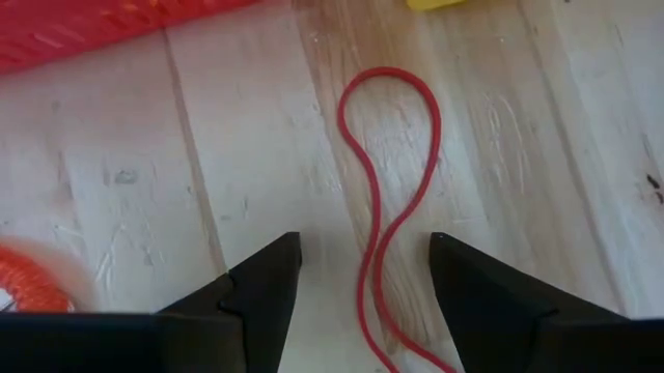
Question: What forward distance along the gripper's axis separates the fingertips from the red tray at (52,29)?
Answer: 0.009 metres.

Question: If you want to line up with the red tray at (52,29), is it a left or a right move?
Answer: Left.

